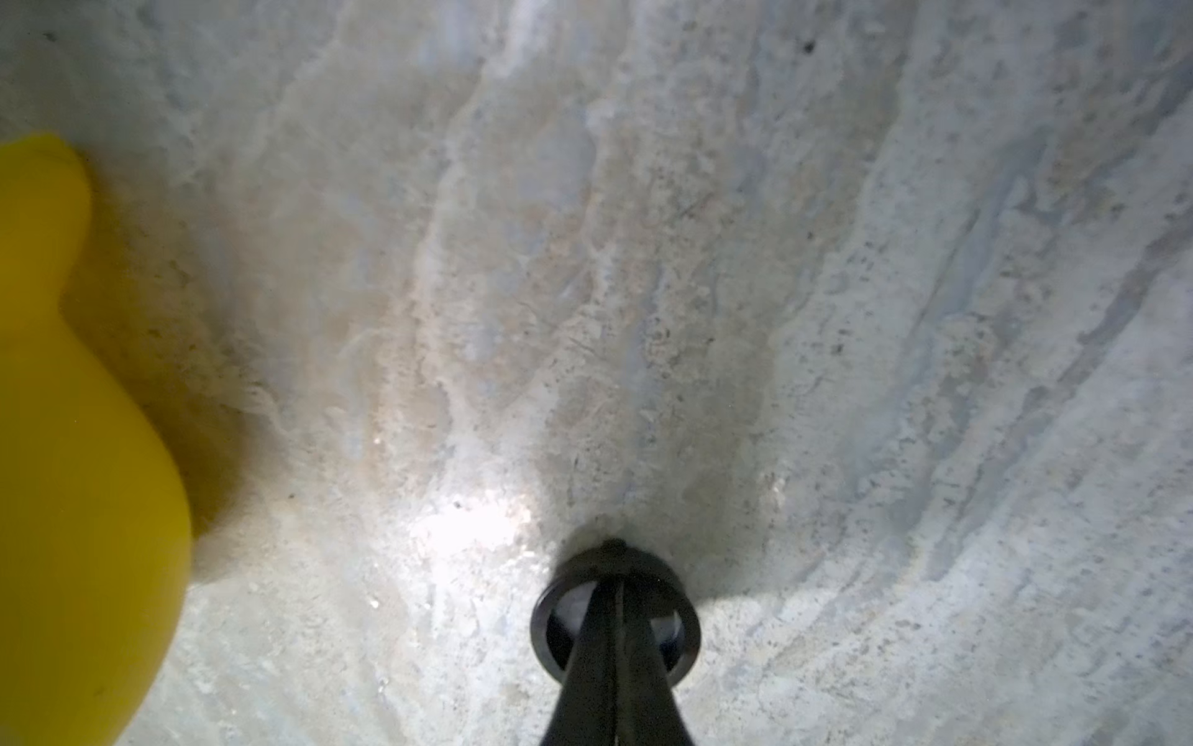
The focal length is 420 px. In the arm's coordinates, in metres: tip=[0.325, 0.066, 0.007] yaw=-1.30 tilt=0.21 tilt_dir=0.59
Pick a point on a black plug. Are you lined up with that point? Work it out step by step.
Black plug: pixel (553, 623)
Going straight down, the gripper lands at: (611, 588)
Error right in the image ≈ -0.013 m
Error up in the image ≈ -0.006 m
Image right, in the arm's axes = (cos(yaw), sin(yaw)) = (cos(-1.30), sin(-1.30)) = (0.267, -0.964)
Image up, in the arm's axes = (-sin(yaw), cos(yaw)) = (0.964, 0.267)
Move = error right × image right + error up × image up = -0.013 × (0.267, -0.964) + (-0.006) × (0.964, 0.267) = (-0.009, 0.011) m
Goal = tip + move = (0.325, 0.066) + (-0.009, 0.011) = (0.316, 0.077) m
Distance to move = √((-0.009)² + 0.011²) = 0.014 m
Lined up (within 0.02 m)? 0.014 < 0.02, so yes
